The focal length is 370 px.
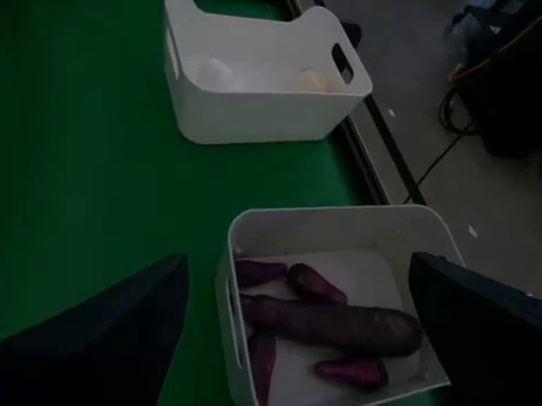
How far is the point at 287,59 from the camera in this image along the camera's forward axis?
444mm

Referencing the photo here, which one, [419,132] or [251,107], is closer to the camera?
[251,107]

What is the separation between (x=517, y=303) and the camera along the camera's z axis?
7.2 centimetres

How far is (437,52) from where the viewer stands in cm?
240.0

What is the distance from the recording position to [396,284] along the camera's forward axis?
0.355 metres

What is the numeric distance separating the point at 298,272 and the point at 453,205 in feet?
5.386

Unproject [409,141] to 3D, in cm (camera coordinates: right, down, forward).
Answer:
(69.5, -30.9, 184.9)

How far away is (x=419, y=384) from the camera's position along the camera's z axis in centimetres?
27.3

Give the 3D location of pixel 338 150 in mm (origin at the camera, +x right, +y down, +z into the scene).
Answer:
(78, -61, 428)

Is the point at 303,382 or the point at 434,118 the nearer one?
the point at 303,382

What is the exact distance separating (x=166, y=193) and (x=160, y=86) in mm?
131

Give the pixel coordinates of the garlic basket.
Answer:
(265,113)

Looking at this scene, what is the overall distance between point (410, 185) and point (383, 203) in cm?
139.1

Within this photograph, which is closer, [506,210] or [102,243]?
[102,243]

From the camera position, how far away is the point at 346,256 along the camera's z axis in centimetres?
35.6

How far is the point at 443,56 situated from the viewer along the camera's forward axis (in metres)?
2.389

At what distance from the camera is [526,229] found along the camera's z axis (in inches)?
71.65

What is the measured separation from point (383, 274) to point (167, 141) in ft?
0.810
